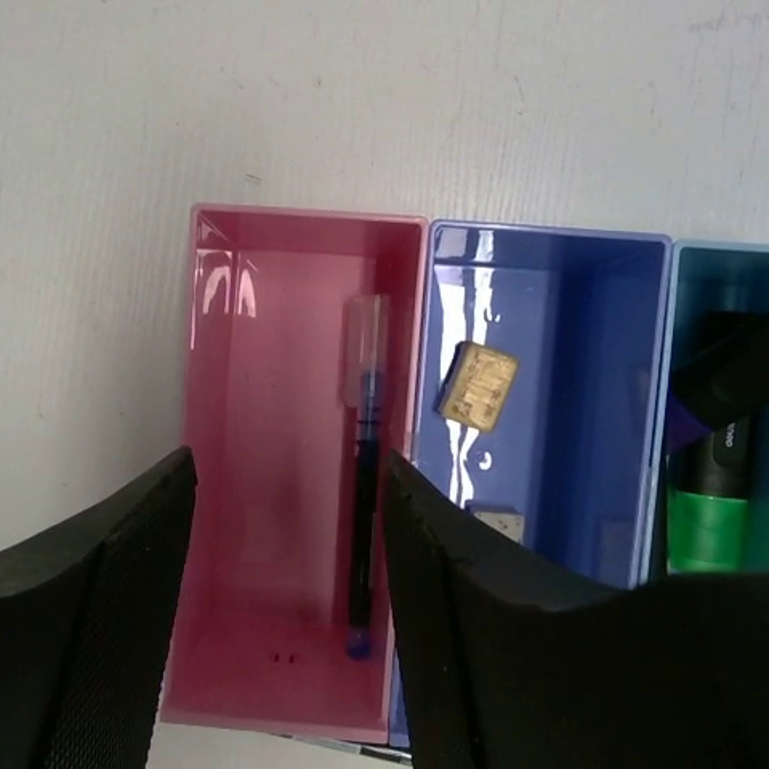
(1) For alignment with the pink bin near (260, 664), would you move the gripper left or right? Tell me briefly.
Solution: Hmm, left.
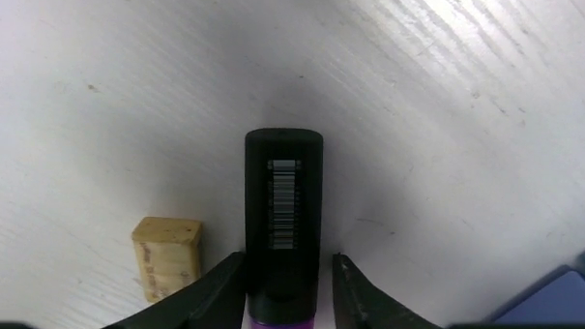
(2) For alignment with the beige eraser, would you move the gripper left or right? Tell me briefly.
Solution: Hmm, left.
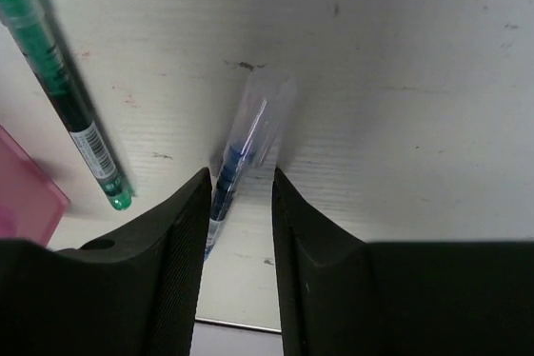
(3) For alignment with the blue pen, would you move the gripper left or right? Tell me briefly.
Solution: Hmm, right.
